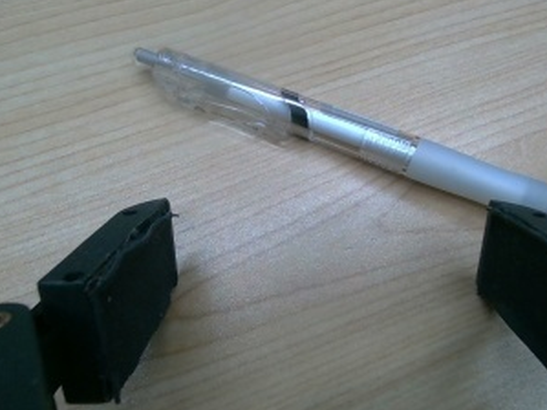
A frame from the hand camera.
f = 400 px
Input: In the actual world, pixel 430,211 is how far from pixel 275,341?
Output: 57 mm
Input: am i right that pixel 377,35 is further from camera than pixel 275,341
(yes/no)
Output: Yes
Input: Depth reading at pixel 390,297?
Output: 103 mm
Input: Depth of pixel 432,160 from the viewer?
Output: 110 mm
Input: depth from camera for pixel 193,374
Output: 96 mm
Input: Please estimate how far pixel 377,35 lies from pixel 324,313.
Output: 105 mm
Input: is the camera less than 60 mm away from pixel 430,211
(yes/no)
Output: No
